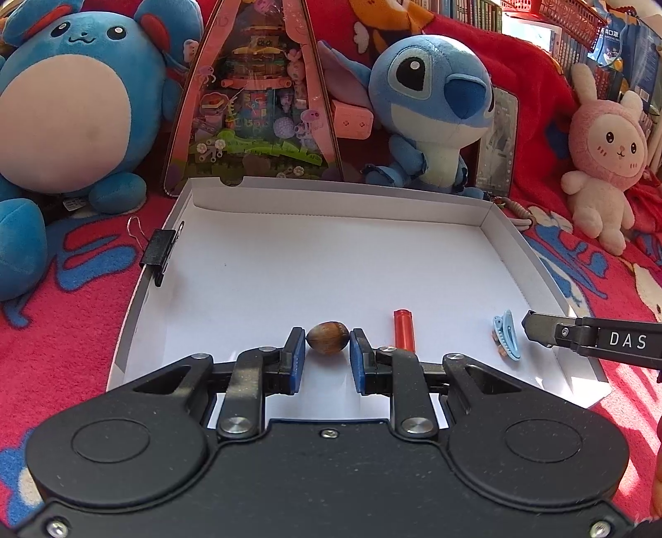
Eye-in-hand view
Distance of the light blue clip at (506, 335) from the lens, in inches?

8

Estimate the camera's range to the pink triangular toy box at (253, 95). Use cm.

25

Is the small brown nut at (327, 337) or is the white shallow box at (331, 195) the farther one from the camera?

white shallow box

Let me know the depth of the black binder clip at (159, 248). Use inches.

7

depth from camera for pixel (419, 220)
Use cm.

30

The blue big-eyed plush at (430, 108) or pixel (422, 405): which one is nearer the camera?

pixel (422, 405)

